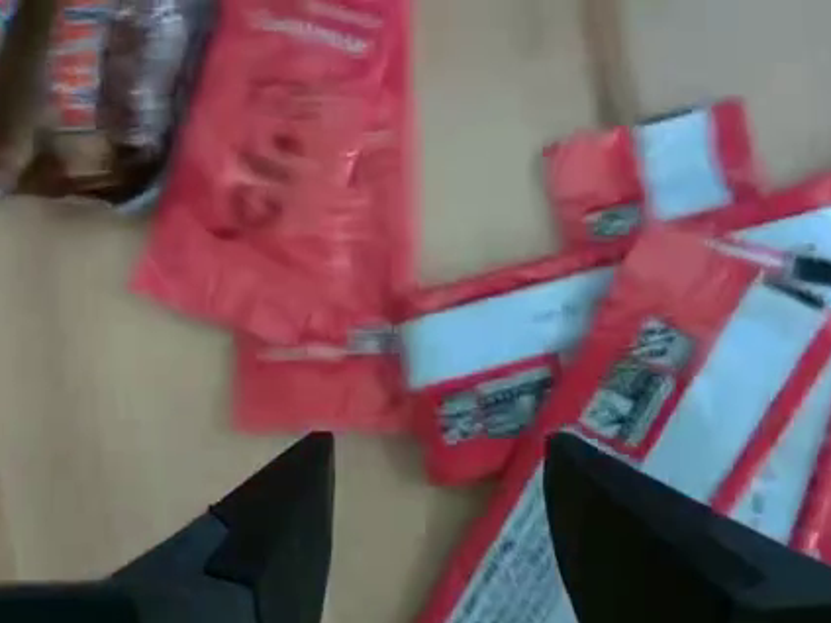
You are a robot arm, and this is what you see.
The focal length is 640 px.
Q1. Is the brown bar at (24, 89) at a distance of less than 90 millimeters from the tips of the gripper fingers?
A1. No.

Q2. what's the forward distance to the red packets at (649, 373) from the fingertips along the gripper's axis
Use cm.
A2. About 3.9 centimeters.

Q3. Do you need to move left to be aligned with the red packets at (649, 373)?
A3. No.

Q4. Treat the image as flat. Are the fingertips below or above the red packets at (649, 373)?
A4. Below.

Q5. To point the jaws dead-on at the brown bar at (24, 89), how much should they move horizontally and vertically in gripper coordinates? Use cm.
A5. 9.9 centimeters to the left, 6.2 centimeters up.

